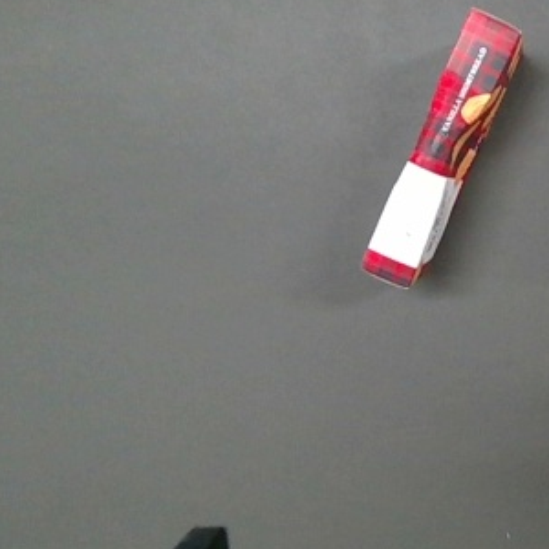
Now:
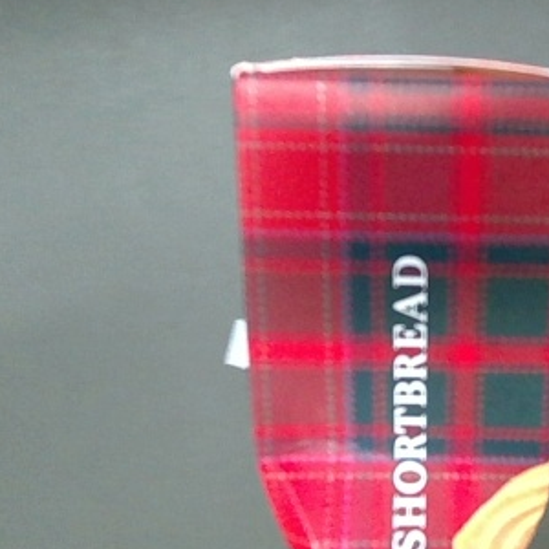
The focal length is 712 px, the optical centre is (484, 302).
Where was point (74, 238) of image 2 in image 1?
[319, 53]
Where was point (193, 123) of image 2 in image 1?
out of view
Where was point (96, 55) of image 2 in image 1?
out of view
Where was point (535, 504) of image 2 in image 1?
moved
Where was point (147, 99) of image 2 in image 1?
out of view
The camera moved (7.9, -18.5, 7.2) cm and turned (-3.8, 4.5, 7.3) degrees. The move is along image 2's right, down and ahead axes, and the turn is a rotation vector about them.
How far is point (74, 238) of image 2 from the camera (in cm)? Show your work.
Same point in image 1: (319, 53)
Lens distortion: small
Corrected for the turn = (319, 53) rotated by (3.8, -4.5, -7.3) degrees = (219, 20)
Disparity in y = 20 − 238 = -218 px
Pixels from centre = 20 − 302 = -282 px
Depth = (focal length × move down − pixels from centre × move ahead) ÷ disparity = (712 × (-18.5) − (-282) × 7.2) ÷ (-218) = (-13172 − (-2030.4)) ÷ (-218) = -11141.6 ÷ (-218) = 51.1 cm
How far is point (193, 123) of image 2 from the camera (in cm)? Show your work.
Same point in image 1: out of view, so can't triangulate
Estimated depth ≈ 49.7 cm
